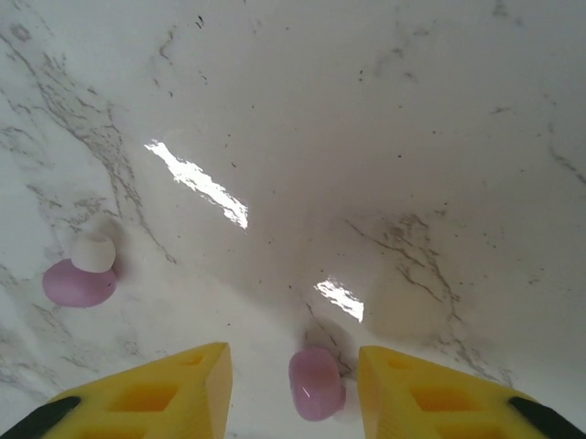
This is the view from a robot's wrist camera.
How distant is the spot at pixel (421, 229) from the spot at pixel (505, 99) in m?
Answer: 0.033 meters
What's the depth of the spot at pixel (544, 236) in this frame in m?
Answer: 0.081 meters
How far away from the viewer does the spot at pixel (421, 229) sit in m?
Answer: 0.087 meters
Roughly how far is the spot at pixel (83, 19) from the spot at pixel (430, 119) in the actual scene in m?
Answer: 0.086 meters
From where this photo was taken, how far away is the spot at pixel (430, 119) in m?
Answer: 0.078 meters
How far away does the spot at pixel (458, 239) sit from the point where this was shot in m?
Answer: 0.086 meters
